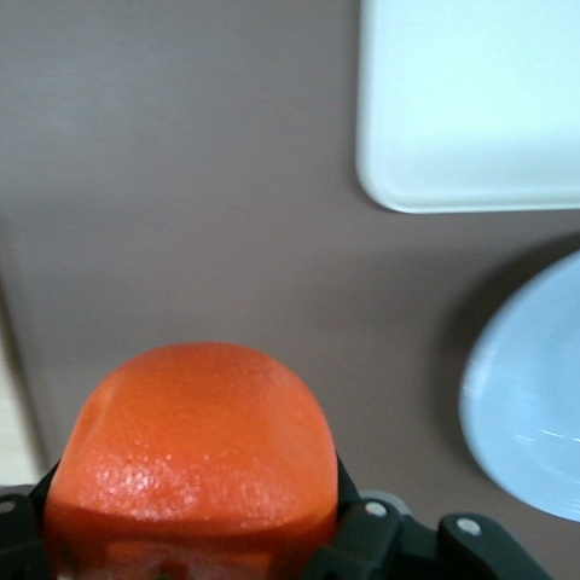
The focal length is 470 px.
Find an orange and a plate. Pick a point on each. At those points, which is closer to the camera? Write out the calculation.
Orange: pixel (197, 471), depth ≈ 10.0 cm
Plate: pixel (538, 401), depth ≈ 33.5 cm
Compare the depths: 10.0 < 33.5
Closer to the camera: orange
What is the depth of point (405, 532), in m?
0.108
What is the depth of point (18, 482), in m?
0.427
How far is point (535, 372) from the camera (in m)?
0.327
